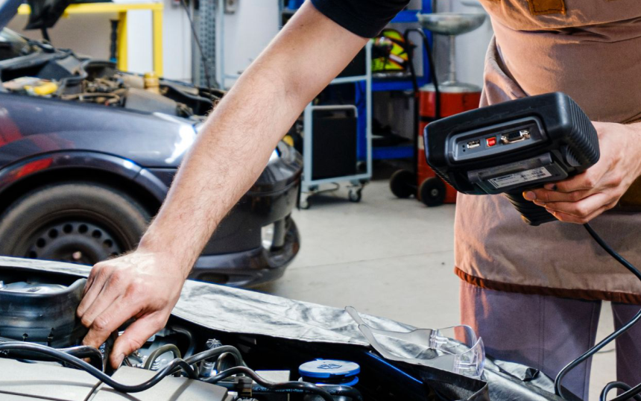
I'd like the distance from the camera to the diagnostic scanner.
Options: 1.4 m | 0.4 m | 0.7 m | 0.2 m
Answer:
1.4 m
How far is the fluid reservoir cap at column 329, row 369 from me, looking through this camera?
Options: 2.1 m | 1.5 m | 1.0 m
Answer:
1.5 m
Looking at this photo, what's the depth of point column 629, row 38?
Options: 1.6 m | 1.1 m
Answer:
1.6 m
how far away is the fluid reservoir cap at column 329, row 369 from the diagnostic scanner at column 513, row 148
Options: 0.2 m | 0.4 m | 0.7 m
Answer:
0.4 m
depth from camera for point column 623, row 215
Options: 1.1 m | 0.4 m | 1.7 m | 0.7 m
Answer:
1.7 m
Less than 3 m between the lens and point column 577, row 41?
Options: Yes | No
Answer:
Yes
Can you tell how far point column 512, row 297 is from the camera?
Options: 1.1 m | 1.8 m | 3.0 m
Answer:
1.8 m
